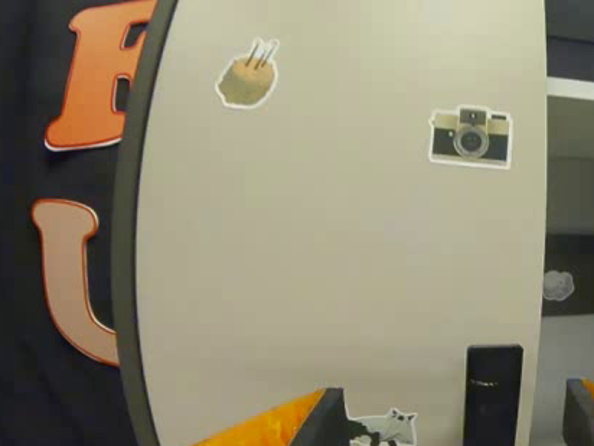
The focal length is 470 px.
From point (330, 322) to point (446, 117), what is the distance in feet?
0.508

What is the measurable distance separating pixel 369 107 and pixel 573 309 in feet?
1.559

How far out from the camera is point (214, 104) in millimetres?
285

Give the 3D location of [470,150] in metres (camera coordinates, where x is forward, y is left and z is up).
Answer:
(0.250, -0.100, 0.047)

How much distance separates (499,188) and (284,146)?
13.1 cm

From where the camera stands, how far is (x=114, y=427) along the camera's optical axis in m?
0.833

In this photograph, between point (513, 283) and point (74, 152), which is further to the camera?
point (74, 152)

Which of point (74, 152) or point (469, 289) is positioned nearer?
point (469, 289)

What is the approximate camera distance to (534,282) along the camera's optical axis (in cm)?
24.1

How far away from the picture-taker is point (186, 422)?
29.2cm

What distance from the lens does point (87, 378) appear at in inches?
32.41

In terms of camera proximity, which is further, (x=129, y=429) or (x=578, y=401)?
(x=129, y=429)

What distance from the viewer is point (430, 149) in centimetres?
25.6

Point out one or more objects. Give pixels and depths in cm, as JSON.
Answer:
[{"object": "cabinet", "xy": [338, 231], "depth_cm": 26.9}]

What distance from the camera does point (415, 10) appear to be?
257 millimetres

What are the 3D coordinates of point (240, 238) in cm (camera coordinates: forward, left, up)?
(28.2, 3.5, -1.1)

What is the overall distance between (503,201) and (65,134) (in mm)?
809

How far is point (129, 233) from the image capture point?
296mm
